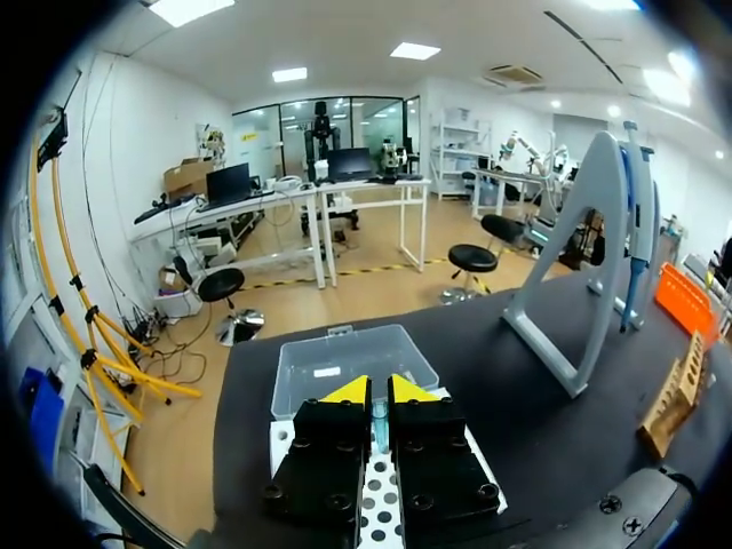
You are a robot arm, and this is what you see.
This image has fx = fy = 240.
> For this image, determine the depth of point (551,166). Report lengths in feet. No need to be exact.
7ft, roughly.
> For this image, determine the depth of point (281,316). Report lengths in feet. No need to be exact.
5ft, roughly.
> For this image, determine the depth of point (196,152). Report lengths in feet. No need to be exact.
8ft, roughly.
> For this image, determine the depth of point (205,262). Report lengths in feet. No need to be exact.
7ft, roughly.
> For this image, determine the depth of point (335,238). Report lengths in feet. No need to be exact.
9ft, roughly.
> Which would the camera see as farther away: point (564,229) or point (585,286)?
Point (585,286), I'd say.
